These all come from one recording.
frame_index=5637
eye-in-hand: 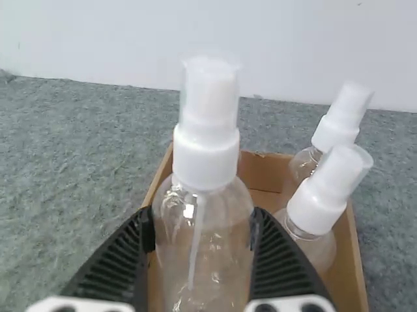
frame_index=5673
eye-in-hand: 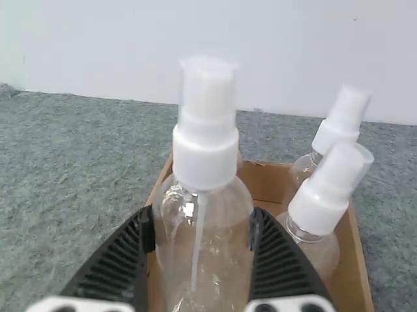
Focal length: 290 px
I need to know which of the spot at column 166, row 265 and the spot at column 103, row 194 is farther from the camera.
The spot at column 103, row 194.
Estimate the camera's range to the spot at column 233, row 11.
13.9 inches.
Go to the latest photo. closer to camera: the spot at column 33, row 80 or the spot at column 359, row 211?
The spot at column 359, row 211.
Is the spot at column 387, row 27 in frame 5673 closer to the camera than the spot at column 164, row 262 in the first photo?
No.
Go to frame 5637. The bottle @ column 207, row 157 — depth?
4.1 inches.
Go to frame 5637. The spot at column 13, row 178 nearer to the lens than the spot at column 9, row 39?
Yes.
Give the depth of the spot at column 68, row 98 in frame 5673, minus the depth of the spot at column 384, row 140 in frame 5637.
3.3 inches.
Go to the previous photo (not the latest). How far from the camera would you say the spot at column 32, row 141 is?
13.6 inches.
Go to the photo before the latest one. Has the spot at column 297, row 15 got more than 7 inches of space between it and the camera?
Yes.
